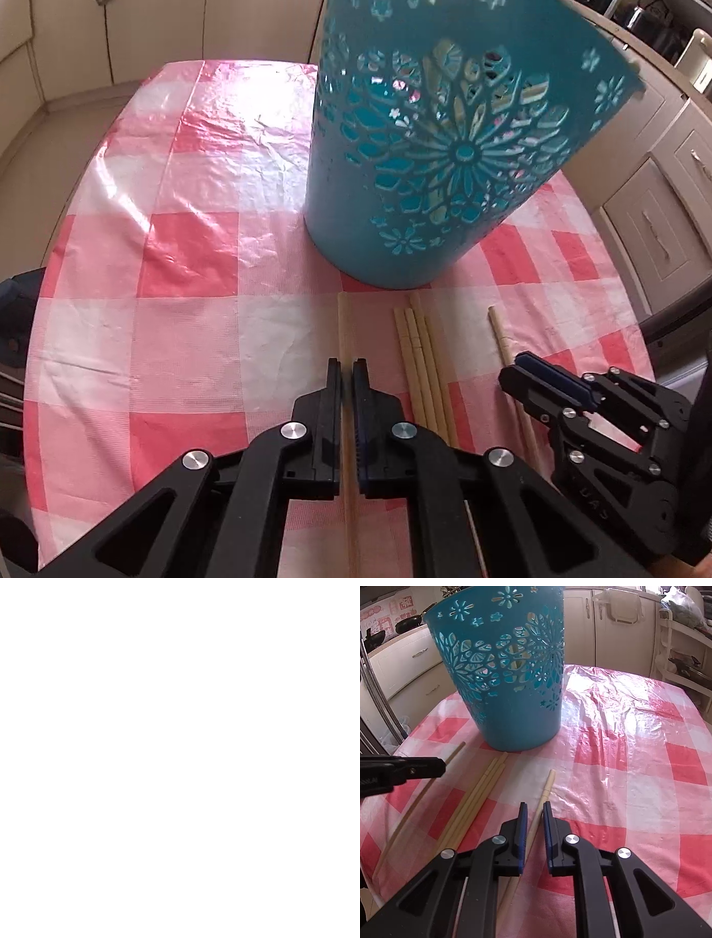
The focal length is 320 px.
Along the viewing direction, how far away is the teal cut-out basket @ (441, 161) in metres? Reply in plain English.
It's roughly 0.10 m from the lens.
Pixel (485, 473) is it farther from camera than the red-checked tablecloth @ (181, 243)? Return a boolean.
false
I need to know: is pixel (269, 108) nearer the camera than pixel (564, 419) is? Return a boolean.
false
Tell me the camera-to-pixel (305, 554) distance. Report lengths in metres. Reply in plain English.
About 0.10 m.
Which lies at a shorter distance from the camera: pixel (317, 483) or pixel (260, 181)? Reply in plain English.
Pixel (317, 483) is closest.
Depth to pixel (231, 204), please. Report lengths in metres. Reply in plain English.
Pixel (231, 204) sits about 0.18 m away.
